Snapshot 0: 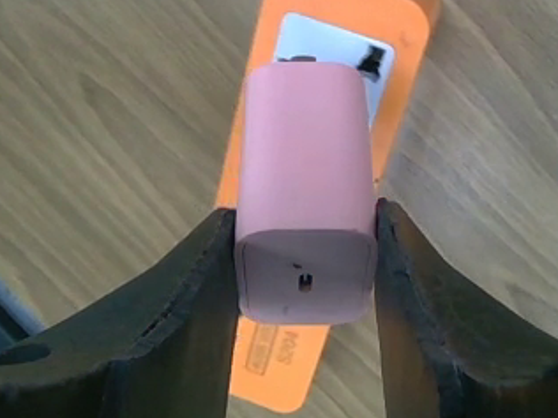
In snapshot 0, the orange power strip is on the right.
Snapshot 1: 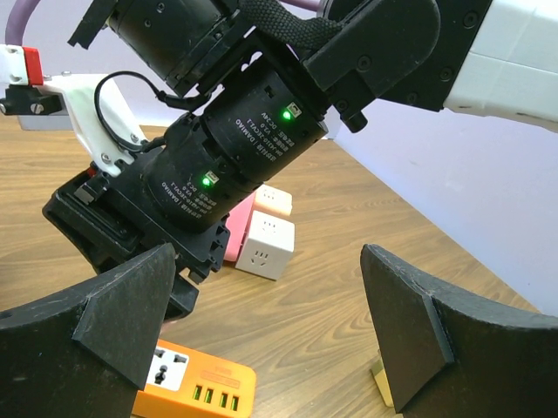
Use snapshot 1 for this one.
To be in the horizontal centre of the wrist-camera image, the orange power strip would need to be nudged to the right.
